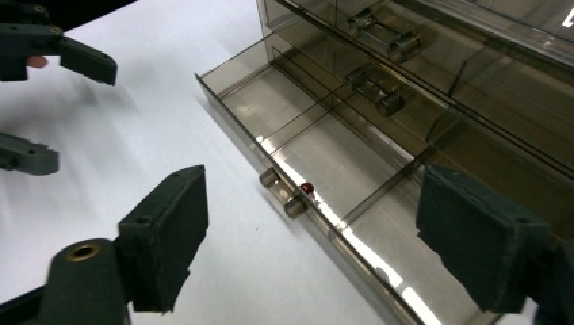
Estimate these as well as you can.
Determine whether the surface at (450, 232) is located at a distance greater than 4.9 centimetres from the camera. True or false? True.
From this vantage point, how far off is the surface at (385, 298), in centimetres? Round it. Around 15 centimetres.
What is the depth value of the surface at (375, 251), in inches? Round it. That's 6 inches.
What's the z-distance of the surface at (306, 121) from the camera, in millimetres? I'd estimate 214 millimetres.
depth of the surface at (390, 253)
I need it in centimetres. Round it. Around 16 centimetres.
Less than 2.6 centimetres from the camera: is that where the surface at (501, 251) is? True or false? False.
